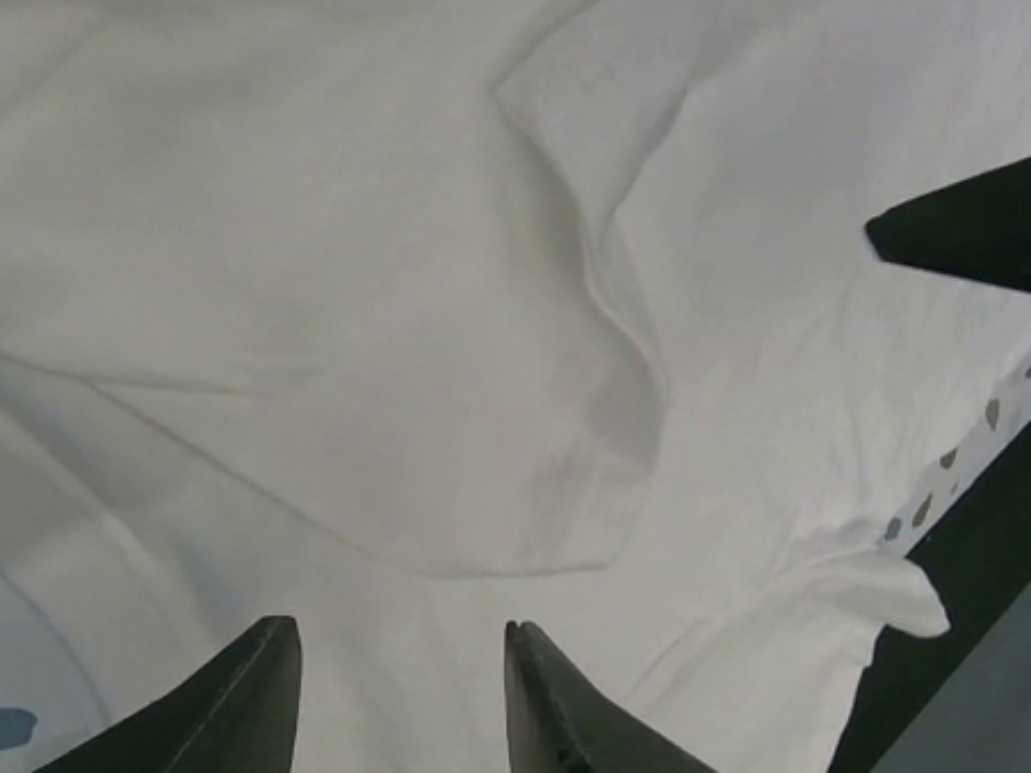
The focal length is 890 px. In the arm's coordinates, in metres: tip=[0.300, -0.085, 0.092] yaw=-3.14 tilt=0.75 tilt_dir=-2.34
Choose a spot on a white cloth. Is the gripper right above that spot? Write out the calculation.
White cloth: at (840, 87)
Spot straight below the gripper: (223, 494)
Gap right in the picture ≈ 0.225 m
Gap up in the picture ≈ 0.104 m
Picture right, in the arm's axes = (cos(yaw), sin(yaw)) = (cos(-3.14), sin(-3.14)) = (-1.000, -0.002)
Picture up, in the arm's axes = (-sin(yaw), cos(yaw)) = (0.002, -1.000)
Move = gap right × picture right + gap up × picture up = 0.225 × (-1.000, -0.002) + 0.104 × (0.002, -1.000) = (-0.225, -0.104) m
Target = tip + move = (0.300, -0.085) + (-0.225, -0.104) = (0.075, -0.189) m
Length of the move = √((-0.225)² + (-0.104)²) = 0.248 m
Lined up (within 0.02 m)? 0.248 ≥ 0.02, so no
